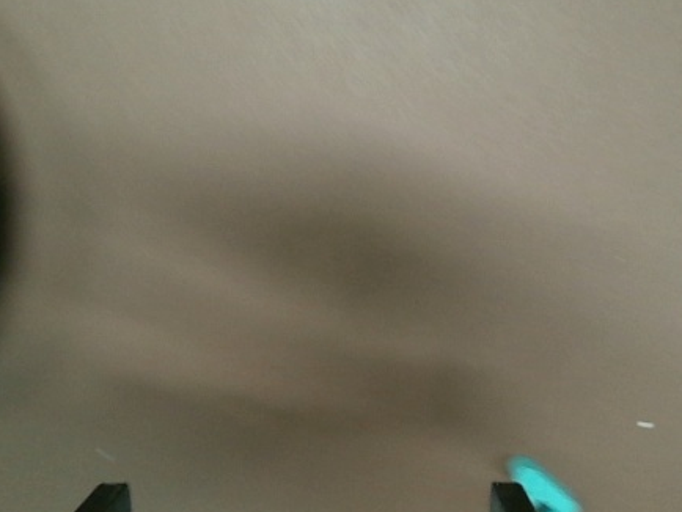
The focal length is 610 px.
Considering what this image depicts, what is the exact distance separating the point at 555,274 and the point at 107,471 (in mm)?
200

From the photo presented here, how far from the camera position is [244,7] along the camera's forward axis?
0.209 metres

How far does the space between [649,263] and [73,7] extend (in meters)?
0.226

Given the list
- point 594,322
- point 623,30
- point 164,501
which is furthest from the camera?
point 164,501

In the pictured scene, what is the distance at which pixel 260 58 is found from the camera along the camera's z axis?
0.698ft

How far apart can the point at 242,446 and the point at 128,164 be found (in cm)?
12.2

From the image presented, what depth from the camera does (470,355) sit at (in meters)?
0.238

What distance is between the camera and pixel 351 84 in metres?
0.214

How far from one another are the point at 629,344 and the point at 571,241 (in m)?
0.049

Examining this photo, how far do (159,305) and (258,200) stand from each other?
57 millimetres

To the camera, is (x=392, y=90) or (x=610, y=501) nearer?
(x=392, y=90)

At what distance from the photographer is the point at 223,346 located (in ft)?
0.787

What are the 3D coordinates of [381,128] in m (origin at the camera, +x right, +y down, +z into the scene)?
(0.014, -0.045, 0.217)

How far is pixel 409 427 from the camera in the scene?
24.6 centimetres

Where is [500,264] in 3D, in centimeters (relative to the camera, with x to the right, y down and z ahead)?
(6.0, 0.3, 22.8)

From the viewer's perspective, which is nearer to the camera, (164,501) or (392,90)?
(392,90)

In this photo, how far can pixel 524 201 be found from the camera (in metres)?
0.222

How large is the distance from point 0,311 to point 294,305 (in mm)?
115

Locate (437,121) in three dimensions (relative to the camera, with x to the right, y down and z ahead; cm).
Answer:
(3.4, -4.8, 21.6)

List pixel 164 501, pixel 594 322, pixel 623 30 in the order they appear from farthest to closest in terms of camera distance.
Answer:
1. pixel 164 501
2. pixel 594 322
3. pixel 623 30

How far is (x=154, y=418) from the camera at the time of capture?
0.249 metres

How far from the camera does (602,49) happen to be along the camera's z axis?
0.682 feet
